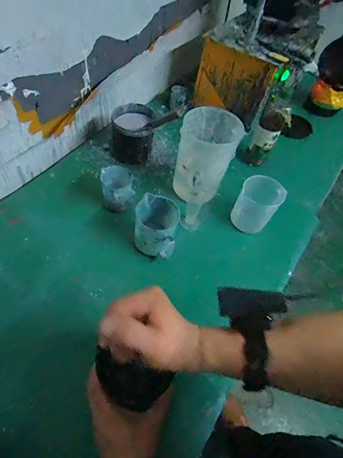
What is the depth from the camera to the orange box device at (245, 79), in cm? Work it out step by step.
Opposite edges: (241, 16), (192, 99)
Physical span parallel to the image plane ≈ 30.4 cm
Apparent span = √((241 - 192)² + (99 - 16)²) = 96 px
Focal length ≈ 290 px
Depth = focal length · physical span / apparent span = 290 · 30.4 / 96 = 91.8 cm
